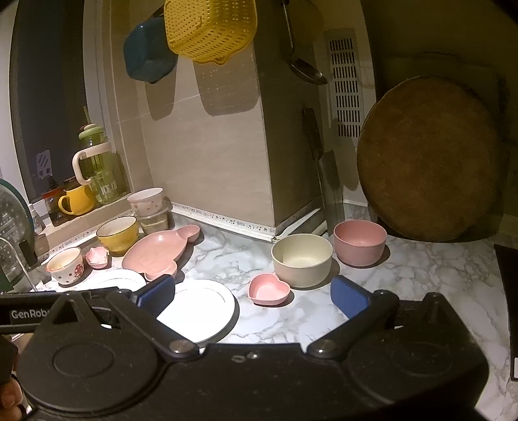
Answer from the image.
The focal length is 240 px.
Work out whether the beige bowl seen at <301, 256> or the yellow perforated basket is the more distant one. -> The beige bowl is more distant.
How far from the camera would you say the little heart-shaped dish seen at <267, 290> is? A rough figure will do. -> The camera is 43 centimeters from the little heart-shaped dish seen at <267, 290>.
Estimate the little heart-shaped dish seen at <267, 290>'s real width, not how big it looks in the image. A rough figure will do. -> The little heart-shaped dish seen at <267, 290>: about 7 centimeters.
